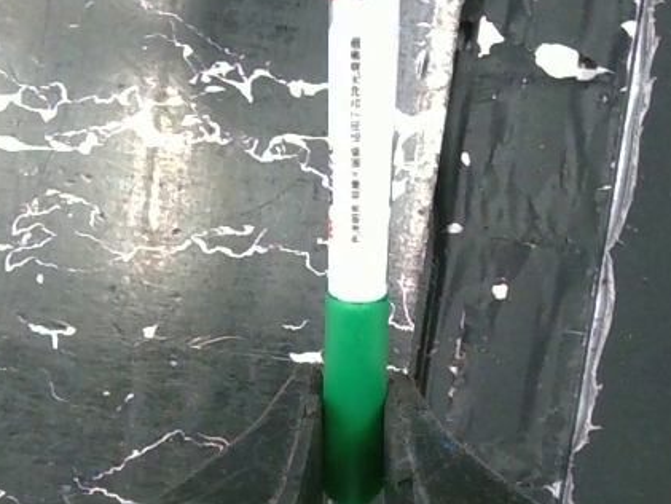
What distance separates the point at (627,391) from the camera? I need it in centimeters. 26.7 cm.
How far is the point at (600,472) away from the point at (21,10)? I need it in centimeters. 27.7 cm.
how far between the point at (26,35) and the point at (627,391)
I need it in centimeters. 26.0 cm.
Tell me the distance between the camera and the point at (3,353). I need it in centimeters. 25.1 cm.
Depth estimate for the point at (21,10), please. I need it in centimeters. 24.9 cm.
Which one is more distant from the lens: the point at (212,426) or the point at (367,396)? The point at (212,426).
